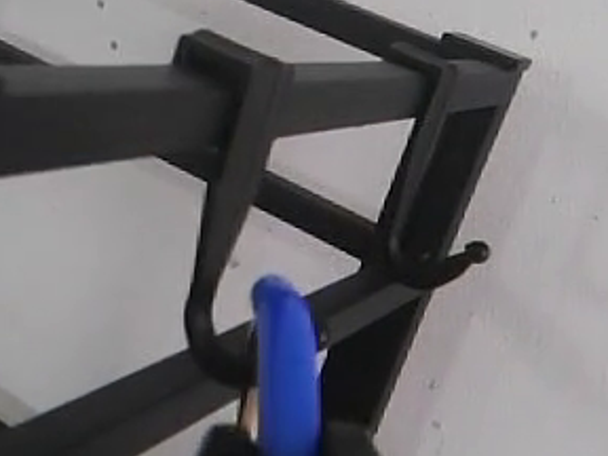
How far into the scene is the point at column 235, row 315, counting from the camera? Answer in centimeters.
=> 36.3 centimeters
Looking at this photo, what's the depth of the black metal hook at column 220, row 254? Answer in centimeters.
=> 16.3 centimeters
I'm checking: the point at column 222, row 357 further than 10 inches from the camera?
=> nope
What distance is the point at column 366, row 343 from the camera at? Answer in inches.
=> 12.0 inches
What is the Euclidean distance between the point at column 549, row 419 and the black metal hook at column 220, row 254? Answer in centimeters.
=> 18.1 centimeters
